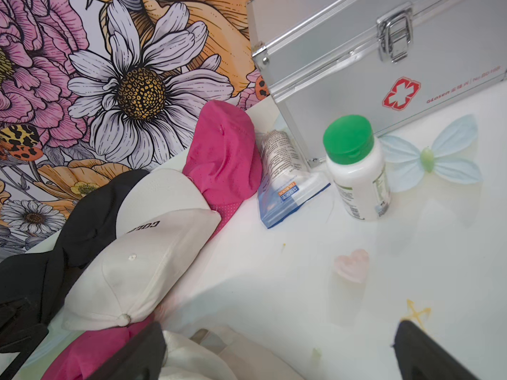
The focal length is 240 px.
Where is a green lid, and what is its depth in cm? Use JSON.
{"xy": [348, 135], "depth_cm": 19.4}
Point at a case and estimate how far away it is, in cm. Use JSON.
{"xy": [376, 45], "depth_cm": 23.1}
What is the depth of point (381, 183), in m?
0.22
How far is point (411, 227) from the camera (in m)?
0.24
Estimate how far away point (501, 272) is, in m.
0.19
